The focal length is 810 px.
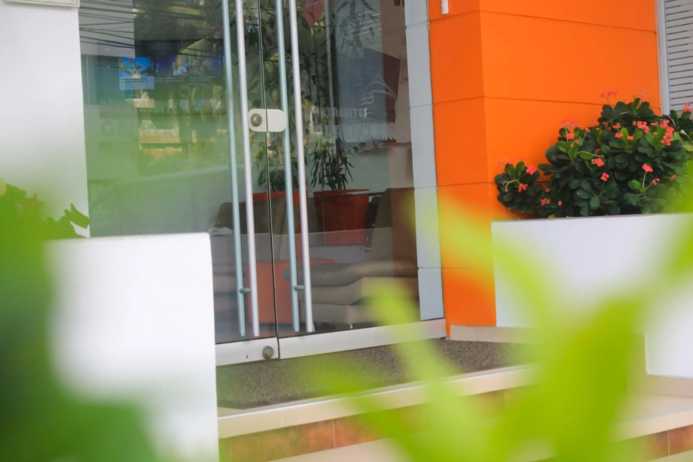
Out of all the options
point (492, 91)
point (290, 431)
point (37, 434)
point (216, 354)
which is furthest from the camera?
point (492, 91)

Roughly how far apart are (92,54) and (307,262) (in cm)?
125

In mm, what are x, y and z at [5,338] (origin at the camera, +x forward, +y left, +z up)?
(215, 91, -29)

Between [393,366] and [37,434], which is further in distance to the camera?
[393,366]

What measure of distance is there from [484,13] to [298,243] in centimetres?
141

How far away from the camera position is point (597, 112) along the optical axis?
14.0 feet

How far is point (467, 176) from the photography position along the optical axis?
154 inches

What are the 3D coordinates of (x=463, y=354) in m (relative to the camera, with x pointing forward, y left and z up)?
(3.52, -0.51, -0.54)

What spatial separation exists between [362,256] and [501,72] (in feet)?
3.66

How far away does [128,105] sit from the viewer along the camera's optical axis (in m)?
3.14

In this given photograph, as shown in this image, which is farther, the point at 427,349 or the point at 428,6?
the point at 428,6

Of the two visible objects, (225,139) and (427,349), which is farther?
(225,139)

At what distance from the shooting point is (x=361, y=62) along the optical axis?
147 inches

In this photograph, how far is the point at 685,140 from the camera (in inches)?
153

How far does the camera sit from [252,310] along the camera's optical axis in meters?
3.42

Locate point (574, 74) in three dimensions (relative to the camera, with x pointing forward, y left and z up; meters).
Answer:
(4.15, -1.17, 0.80)

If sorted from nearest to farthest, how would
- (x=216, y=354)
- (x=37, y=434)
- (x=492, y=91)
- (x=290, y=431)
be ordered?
(x=37, y=434), (x=290, y=431), (x=216, y=354), (x=492, y=91)

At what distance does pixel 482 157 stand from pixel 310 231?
92 centimetres

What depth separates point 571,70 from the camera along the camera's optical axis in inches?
163

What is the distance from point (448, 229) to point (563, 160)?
378 cm

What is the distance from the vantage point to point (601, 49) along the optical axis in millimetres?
4234

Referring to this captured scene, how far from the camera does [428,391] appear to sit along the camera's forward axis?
0.67ft

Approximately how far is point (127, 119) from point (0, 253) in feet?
10.1
